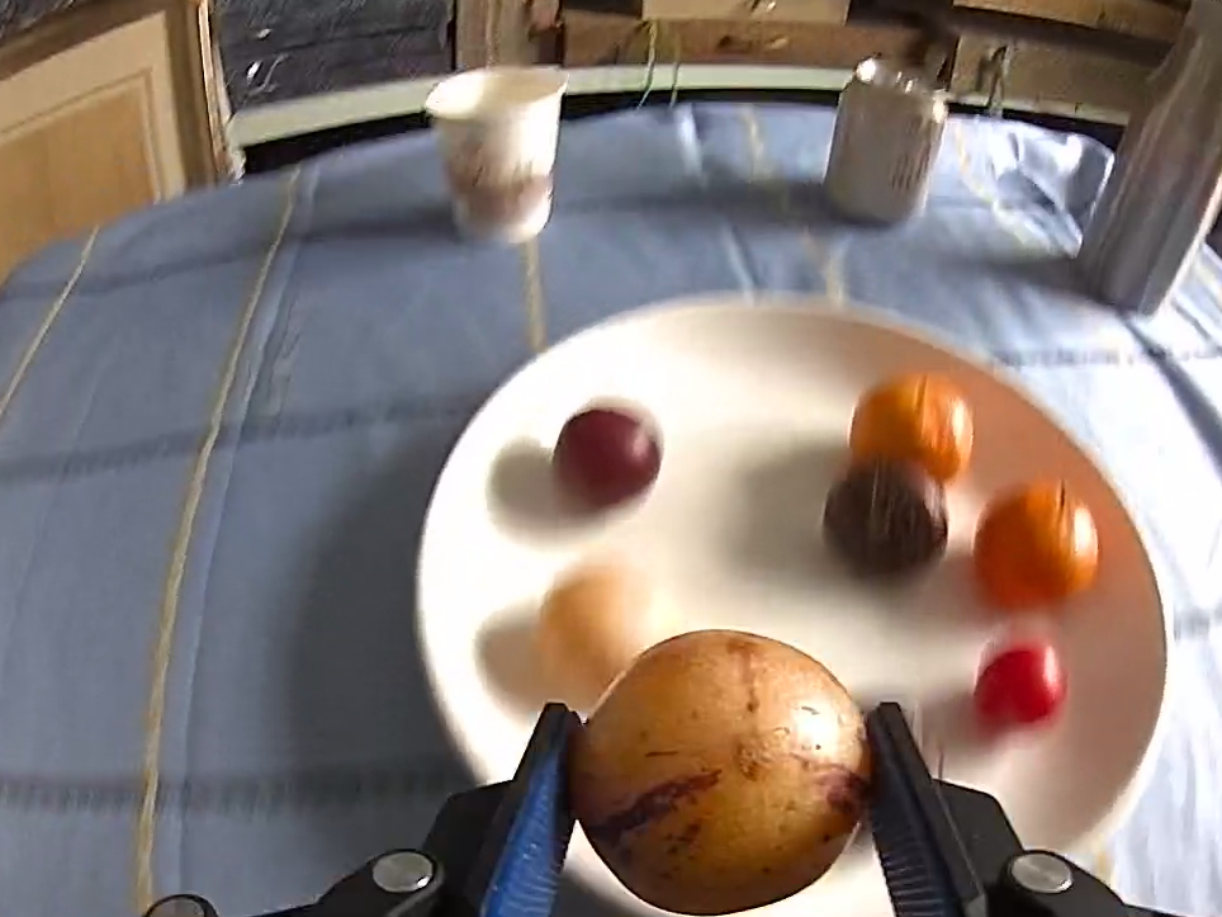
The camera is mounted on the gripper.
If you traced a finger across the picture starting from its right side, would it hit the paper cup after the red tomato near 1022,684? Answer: yes
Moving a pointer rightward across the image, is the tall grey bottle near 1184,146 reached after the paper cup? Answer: yes
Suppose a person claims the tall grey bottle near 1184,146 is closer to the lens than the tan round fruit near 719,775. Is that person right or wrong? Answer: wrong
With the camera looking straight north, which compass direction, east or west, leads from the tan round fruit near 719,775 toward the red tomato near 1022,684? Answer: east
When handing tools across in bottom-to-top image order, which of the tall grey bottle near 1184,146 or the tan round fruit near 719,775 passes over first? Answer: the tan round fruit
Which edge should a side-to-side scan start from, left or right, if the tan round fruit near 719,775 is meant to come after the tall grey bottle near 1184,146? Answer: right
